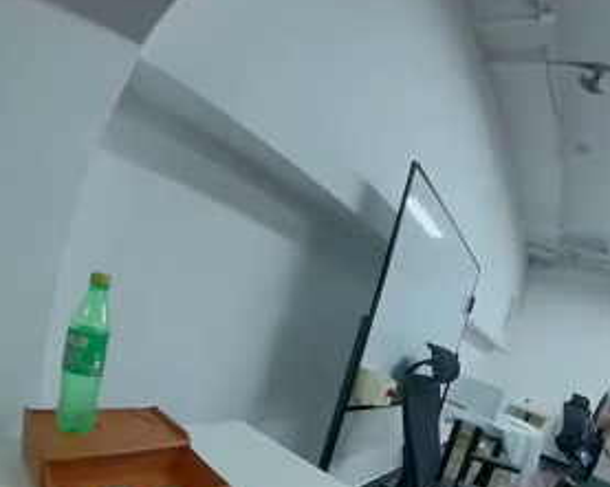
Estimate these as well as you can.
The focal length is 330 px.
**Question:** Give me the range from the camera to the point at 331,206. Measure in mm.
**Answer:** 1192 millimeters, roughly.

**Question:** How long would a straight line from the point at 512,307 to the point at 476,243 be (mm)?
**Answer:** Roughly 2545 millimeters in a straight line.

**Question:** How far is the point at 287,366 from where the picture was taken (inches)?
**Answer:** About 47.0 inches.

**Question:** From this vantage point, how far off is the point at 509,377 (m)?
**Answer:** The point at 509,377 sits about 4.196 meters away.

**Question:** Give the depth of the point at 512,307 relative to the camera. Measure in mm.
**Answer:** Looks like 4162 millimeters.

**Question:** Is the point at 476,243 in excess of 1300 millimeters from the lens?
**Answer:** yep

